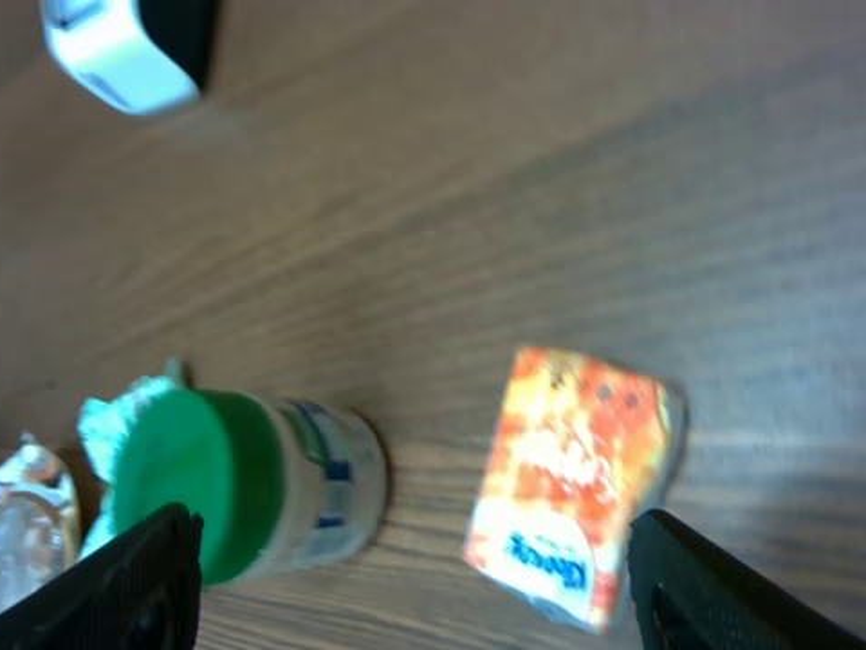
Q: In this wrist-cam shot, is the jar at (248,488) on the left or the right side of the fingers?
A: left
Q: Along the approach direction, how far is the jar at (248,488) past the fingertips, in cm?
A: 7.2 centimeters
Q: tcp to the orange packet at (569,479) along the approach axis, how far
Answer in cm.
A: 7.3 centimeters
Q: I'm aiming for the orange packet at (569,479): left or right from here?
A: right
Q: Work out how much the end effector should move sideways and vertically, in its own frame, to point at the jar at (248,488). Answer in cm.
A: 5.7 centimeters to the left, 5.1 centimeters down
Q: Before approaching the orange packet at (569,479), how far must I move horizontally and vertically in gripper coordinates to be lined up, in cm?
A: 4.3 centimeters to the right, 4.8 centimeters down
